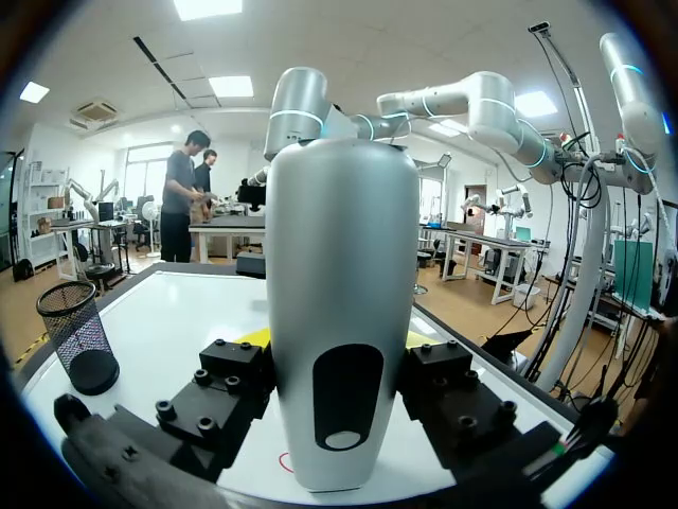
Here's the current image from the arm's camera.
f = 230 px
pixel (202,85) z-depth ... 2.0 m.
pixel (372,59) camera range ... 1.8 m.
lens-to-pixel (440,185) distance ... 5.2 m.
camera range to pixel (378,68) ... 1.9 m.
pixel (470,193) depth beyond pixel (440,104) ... 4.8 m.
